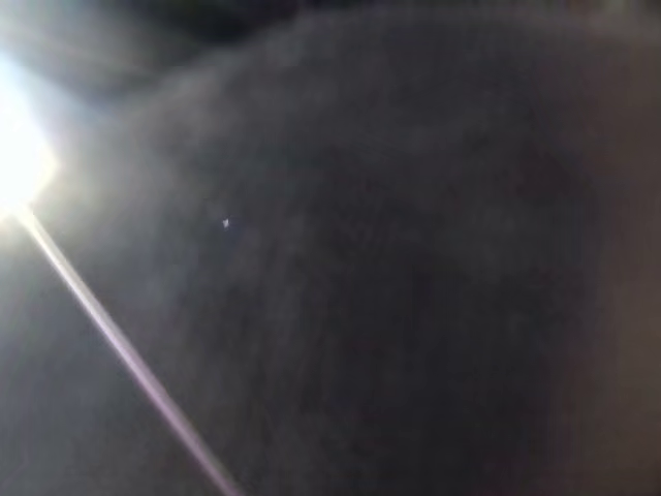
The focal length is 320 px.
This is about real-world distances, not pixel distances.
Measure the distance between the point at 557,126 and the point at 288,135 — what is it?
6.7 cm

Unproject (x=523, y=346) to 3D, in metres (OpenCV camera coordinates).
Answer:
(0.040, 0.016, 0.063)

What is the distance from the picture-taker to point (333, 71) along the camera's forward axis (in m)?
0.096

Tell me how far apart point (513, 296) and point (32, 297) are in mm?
117

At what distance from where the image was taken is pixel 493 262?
69mm

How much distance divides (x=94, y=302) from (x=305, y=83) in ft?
0.277

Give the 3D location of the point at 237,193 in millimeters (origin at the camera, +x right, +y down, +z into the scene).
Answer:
(-20, -18, 86)

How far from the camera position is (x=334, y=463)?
61 millimetres

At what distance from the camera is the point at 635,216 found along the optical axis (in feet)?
0.222

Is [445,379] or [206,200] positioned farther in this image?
[206,200]

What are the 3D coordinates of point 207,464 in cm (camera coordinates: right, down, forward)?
(-2.1, 4.0, 6.5)

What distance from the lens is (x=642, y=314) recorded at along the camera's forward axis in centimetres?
6.1

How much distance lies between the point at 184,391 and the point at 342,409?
34mm

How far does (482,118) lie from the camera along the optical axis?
8.3cm

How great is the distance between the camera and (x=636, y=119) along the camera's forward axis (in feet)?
0.286

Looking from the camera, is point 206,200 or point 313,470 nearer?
point 313,470

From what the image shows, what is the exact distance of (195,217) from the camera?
0.281 ft

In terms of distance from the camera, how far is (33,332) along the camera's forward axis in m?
0.083

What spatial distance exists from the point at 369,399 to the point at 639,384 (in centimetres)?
4.8

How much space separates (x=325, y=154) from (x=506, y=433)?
7.2 centimetres
